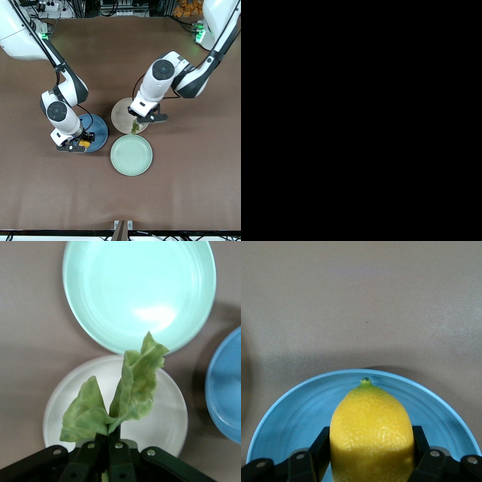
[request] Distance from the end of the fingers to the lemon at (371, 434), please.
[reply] 5.0 centimeters, roughly.
